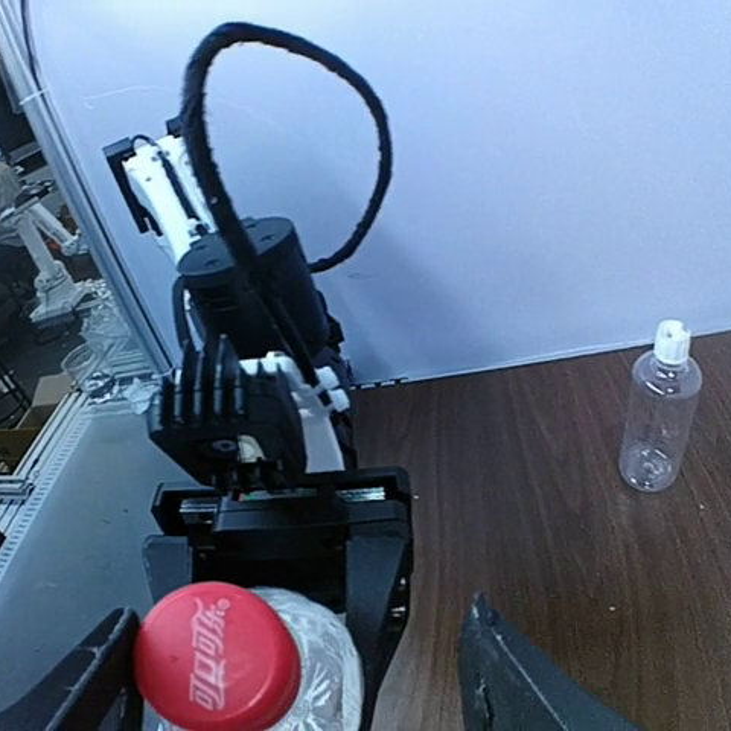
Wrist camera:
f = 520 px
Would pulling the red cap at (217, 655) toward the white cap at (673, 338) mean dragging it to the right in the image?
=> yes
If the red cap at (217, 655) tows the bottle at (667, 376) behind it, which way is the pair heading in the image, left or right?
=> left
Gripper's trailing side when heading for the bottle at (667, 376), camera view: left or right?
=> left
Counting everything to the gripper's right as seen by the camera, is the white cap at (673, 338) one of the things counted?
=> yes
If a sonar at the camera pinged, whose echo would come back last, the bottle at (667, 376) or the red cap at (217, 655)?
=> the bottle
Scanning this photo from bottom to top, which do you reach first, the red cap at (217, 655) or the bottle at (667, 376)?
=> the red cap
